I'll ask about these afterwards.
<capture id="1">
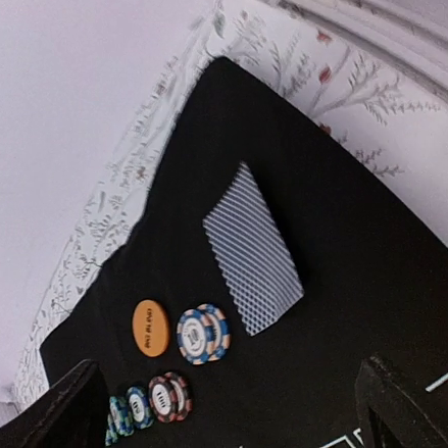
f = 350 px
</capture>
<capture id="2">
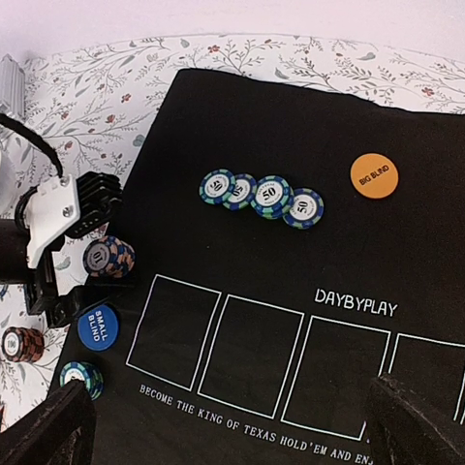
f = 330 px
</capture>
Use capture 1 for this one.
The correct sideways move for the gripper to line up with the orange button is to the left.
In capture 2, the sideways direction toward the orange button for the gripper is right.
